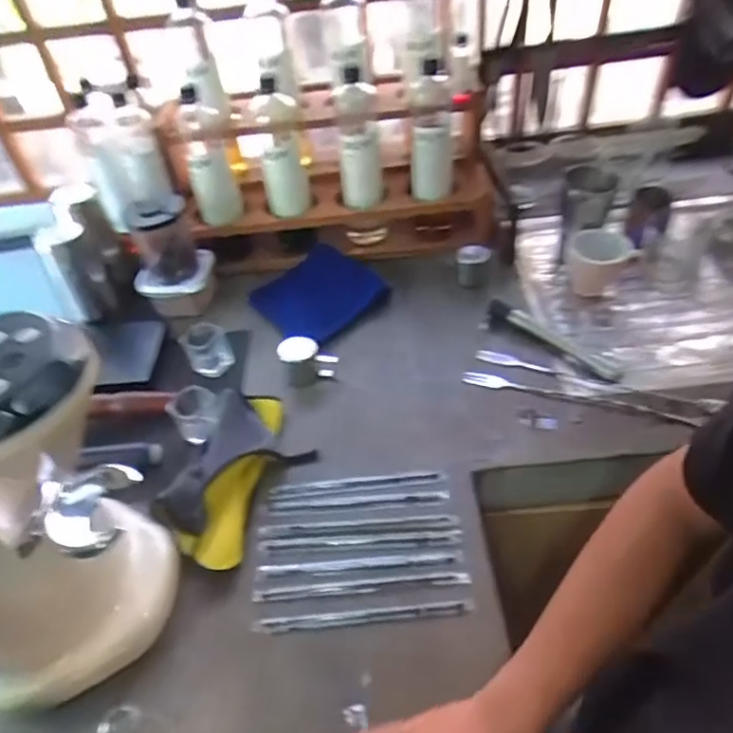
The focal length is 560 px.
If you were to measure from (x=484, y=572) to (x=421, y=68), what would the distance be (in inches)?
27.34

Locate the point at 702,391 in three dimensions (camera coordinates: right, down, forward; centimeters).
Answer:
(42.3, 3.1, 70.8)

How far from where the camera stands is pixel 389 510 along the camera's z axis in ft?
2.058

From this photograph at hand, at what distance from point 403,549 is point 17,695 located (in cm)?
37.4

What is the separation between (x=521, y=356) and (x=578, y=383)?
0.084 m

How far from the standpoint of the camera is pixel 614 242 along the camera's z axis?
2.821 ft

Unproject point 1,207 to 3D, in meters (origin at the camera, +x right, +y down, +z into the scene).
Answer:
(-0.693, -0.303, 1.064)

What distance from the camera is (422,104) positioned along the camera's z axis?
0.907 metres

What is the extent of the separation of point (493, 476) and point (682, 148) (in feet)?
2.802

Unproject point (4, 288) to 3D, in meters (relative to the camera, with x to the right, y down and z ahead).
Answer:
(-0.800, -0.172, 1.238)

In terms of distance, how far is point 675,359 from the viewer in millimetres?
776

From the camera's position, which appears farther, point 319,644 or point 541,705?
point 319,644

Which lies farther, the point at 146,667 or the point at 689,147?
the point at 689,147

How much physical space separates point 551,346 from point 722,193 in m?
0.546

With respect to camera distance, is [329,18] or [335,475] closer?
[335,475]

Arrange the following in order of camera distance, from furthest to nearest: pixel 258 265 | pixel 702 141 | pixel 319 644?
1. pixel 702 141
2. pixel 258 265
3. pixel 319 644

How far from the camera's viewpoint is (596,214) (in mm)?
871

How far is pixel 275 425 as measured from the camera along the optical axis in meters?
0.706

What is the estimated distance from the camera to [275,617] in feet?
1.818

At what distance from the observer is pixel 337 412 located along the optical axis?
0.728m

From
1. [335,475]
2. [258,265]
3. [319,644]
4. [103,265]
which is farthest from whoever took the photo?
[258,265]

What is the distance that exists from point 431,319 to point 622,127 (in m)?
0.605

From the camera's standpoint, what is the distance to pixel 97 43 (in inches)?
34.77
